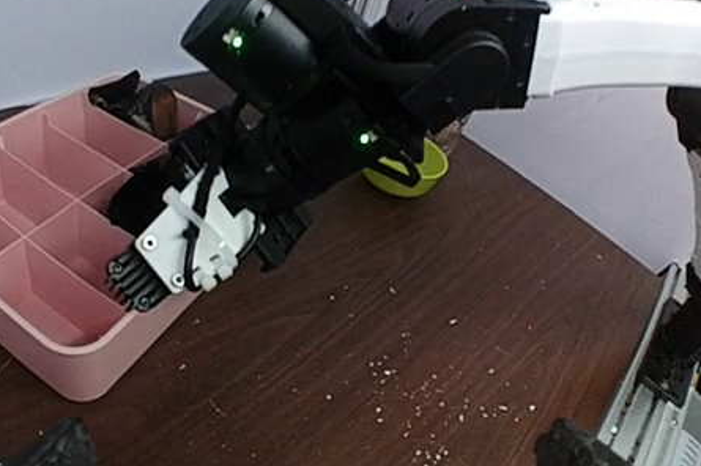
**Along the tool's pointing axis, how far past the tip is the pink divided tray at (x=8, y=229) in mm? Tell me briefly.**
About 254 mm, forward only.

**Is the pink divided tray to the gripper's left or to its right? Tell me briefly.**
Should be left.

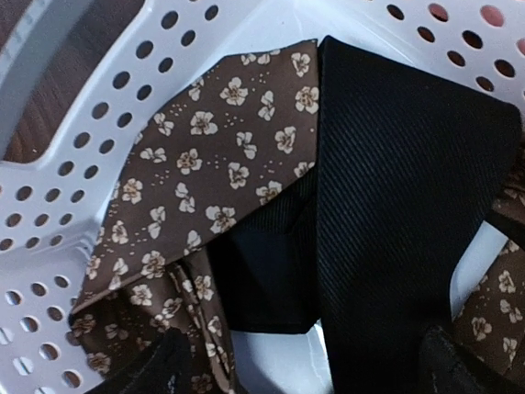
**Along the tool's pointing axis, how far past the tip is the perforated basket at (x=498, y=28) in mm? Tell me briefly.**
About 23 mm, forward only.

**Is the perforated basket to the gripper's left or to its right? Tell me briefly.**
Should be right.

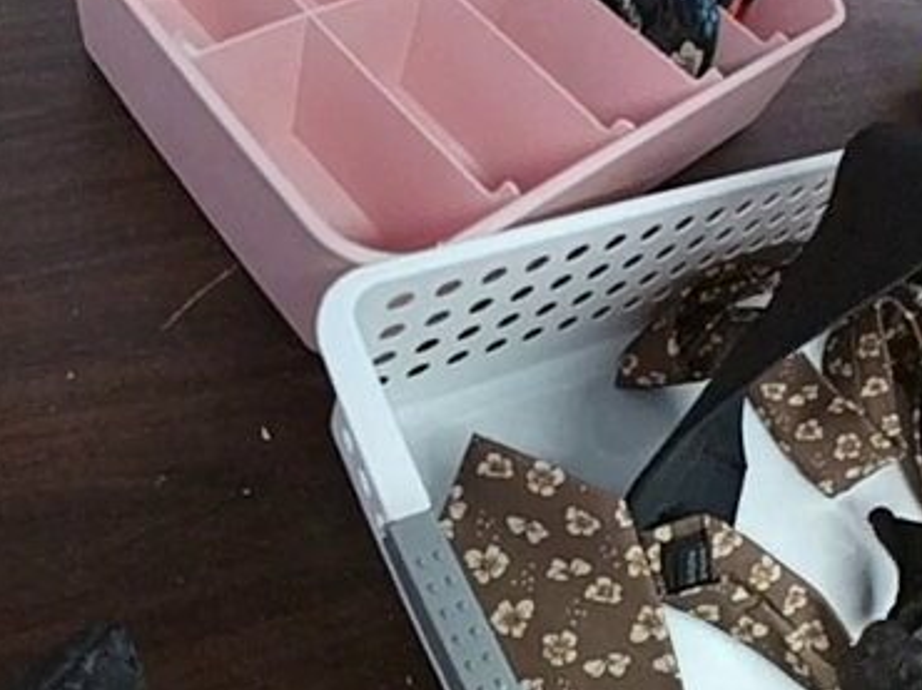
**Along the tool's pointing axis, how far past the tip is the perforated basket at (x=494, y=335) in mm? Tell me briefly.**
About 177 mm, forward only.

